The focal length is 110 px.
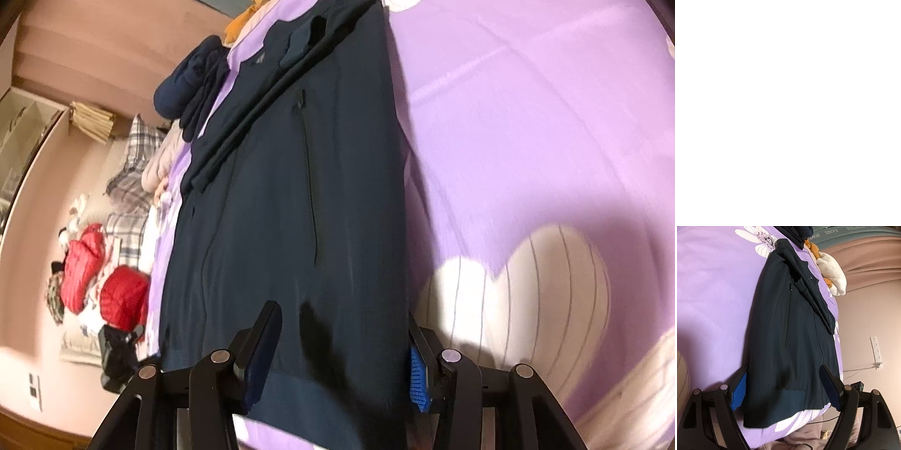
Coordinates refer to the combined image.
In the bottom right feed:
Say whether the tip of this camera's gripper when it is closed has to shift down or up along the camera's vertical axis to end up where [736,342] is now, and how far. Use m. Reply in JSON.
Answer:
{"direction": "up", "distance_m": 0.032}

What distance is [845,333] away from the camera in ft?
4.124

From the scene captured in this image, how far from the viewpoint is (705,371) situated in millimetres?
66

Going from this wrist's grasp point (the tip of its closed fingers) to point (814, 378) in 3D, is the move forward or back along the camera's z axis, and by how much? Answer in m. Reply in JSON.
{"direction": "forward", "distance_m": 0.076}

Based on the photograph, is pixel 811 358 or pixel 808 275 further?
pixel 808 275

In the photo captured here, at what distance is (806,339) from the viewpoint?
8.95 inches

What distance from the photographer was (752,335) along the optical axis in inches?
4.66

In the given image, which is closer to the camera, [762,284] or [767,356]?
[767,356]

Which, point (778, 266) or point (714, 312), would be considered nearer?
point (714, 312)

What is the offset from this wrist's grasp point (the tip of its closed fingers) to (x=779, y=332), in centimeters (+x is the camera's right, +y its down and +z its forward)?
(-1.1, -4.3, 1.8)

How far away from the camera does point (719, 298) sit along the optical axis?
0.093 metres

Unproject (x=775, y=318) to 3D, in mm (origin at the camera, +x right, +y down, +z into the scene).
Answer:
(-19, -27, 148)

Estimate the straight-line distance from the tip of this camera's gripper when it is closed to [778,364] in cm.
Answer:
1.1

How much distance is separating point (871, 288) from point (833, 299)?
1.114m

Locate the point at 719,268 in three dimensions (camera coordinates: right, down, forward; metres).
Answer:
(-0.089, -0.090, 0.091)

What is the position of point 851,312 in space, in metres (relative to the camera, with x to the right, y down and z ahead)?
(0.901, -0.374, 1.318)

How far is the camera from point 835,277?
29.29 inches

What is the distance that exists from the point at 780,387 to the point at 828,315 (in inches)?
17.74

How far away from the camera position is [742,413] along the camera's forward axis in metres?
0.082

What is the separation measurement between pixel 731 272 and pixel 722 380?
134 mm

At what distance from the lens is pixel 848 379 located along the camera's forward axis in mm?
1012

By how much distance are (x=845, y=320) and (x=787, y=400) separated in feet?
4.848

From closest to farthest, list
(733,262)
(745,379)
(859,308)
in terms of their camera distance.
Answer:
(745,379), (733,262), (859,308)

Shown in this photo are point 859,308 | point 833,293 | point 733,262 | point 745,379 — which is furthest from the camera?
point 859,308

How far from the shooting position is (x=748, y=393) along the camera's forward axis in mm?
87

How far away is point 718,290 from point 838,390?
0.503ft

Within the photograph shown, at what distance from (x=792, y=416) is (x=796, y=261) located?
41.8 centimetres
